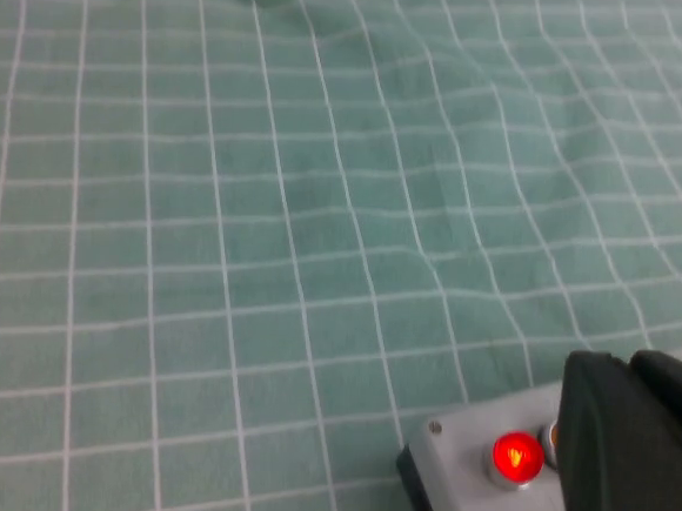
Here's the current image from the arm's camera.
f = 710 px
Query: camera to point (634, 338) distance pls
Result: roughly 48.7cm
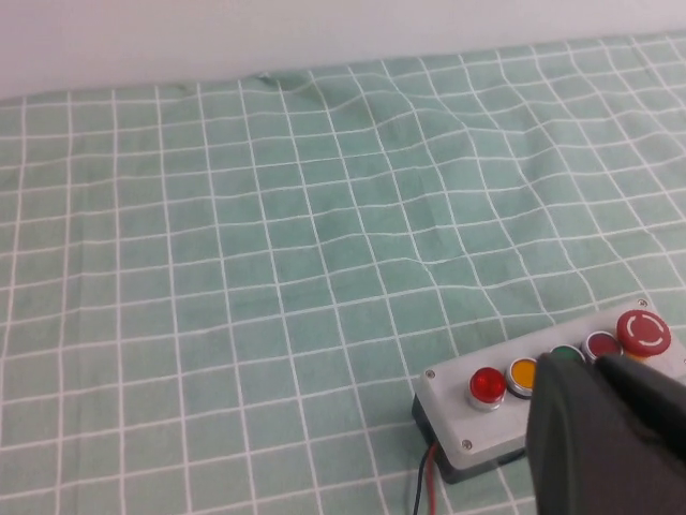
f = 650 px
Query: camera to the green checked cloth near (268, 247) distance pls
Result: roughly 63.1cm
